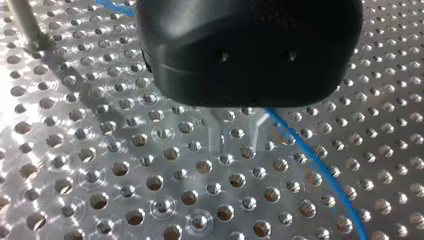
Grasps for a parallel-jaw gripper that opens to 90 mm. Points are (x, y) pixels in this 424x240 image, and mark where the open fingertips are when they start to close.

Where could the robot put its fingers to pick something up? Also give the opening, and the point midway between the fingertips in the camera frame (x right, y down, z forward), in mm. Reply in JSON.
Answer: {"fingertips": [[246, 160], [317, 113]], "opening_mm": 62, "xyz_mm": [41, 4, 183]}

